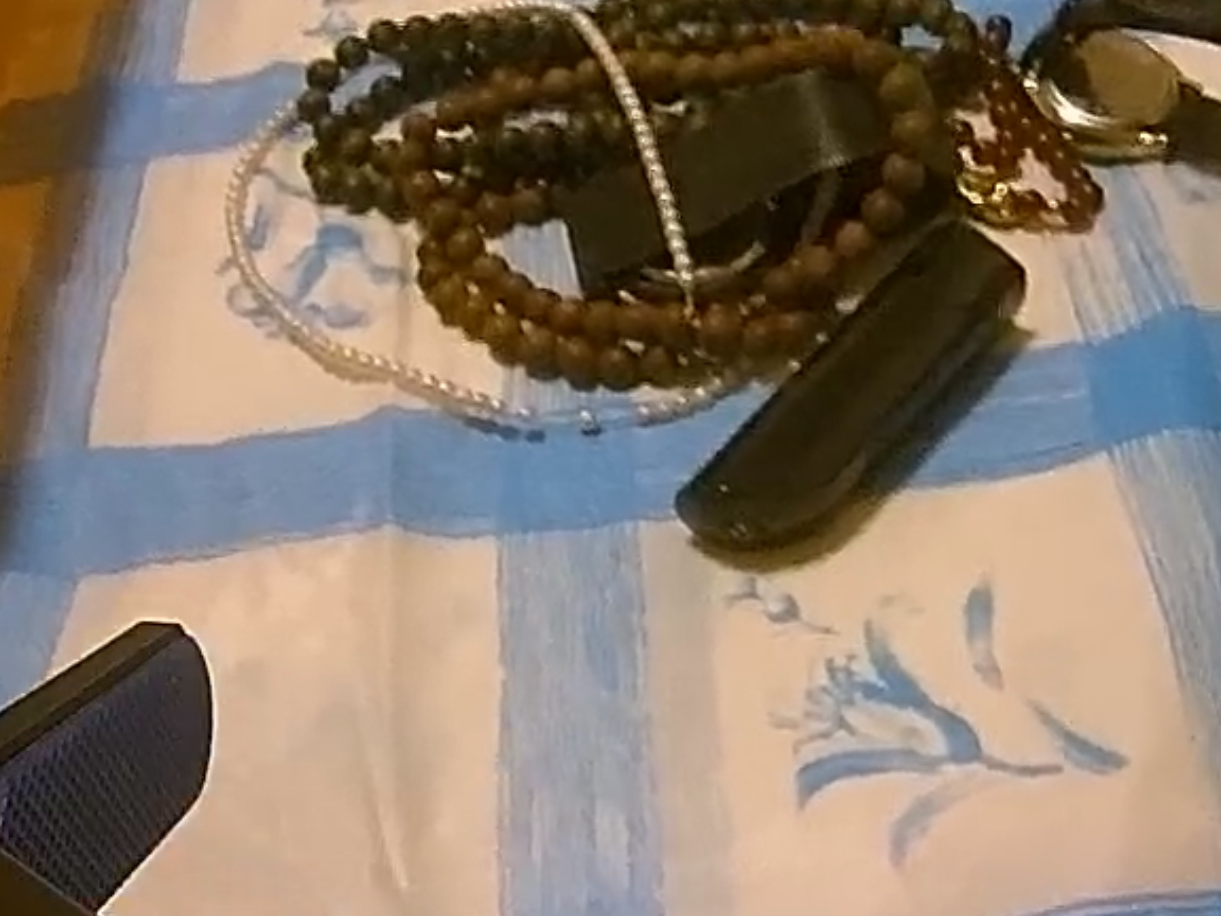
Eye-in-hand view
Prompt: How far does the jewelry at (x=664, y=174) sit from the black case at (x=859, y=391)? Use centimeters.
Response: Around 6.2 cm, point to point.

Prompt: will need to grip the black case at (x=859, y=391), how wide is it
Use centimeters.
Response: Around 2.8 cm across.

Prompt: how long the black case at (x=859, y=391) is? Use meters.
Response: Somewhere around 0.078 m.

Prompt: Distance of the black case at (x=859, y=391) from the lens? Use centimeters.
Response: Approximately 27.9 cm.

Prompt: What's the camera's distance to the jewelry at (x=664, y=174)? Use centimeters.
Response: Roughly 31.1 cm from the viewpoint.

